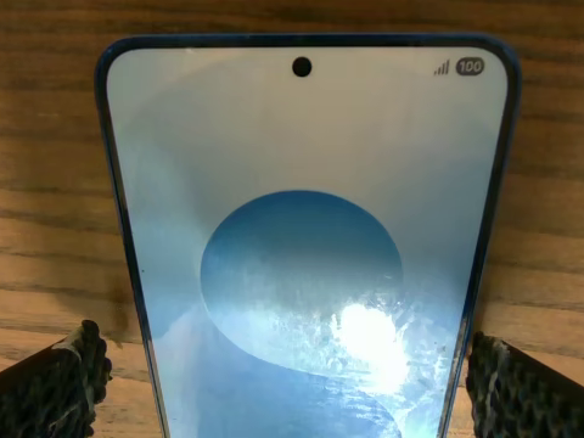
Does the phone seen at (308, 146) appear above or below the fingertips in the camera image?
above
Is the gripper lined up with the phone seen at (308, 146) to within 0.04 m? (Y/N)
N
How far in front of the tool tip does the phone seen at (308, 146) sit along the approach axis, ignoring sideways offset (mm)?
about 5 mm
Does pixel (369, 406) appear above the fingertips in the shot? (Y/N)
N
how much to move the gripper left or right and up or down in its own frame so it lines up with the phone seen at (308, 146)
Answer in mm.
right: 4 mm, up: 51 mm
